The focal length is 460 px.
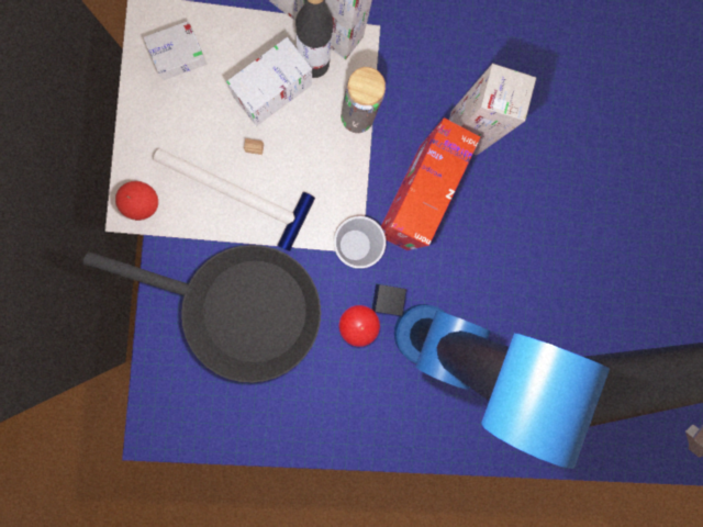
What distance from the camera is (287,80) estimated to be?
0.79m

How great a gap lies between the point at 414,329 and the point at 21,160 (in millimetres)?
895

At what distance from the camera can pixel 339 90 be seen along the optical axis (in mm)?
868

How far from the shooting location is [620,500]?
1797 millimetres

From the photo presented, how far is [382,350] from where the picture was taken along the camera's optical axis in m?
0.86

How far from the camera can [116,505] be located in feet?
5.34

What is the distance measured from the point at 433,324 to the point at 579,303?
0.39 m

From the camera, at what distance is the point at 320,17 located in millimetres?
687

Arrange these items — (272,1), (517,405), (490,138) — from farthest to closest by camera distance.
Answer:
(272,1) → (490,138) → (517,405)

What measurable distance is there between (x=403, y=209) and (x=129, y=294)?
4.176 feet

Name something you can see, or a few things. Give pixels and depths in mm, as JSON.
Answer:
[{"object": "pan", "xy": [241, 310], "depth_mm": 839}, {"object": "box", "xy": [494, 104], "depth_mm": 684}]

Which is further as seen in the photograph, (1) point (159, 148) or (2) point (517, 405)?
(1) point (159, 148)

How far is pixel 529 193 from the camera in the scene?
2.945 ft

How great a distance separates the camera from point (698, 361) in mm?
480

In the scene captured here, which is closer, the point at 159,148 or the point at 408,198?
the point at 408,198

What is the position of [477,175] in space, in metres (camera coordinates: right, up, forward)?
(0.244, 0.171, 0.889)

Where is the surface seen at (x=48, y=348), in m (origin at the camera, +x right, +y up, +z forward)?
(-0.753, -0.212, 1.140)

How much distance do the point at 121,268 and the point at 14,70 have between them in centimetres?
52.7
